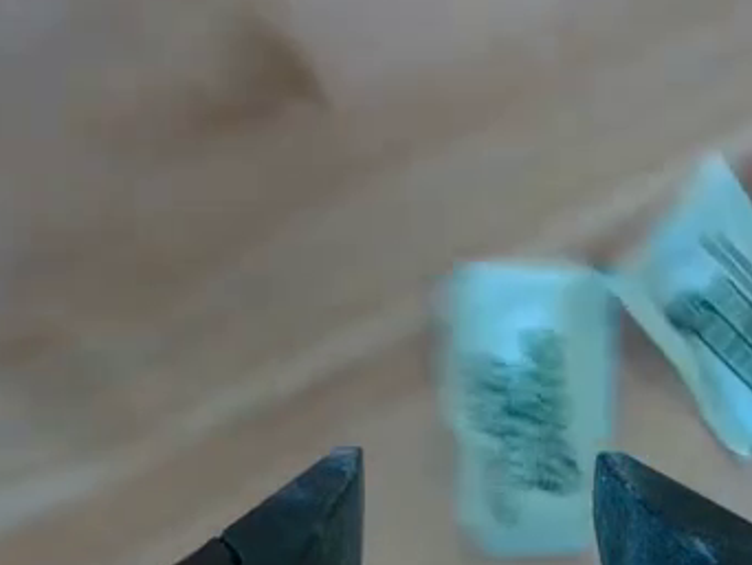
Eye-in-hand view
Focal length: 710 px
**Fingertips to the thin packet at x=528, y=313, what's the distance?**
1.8 inches.

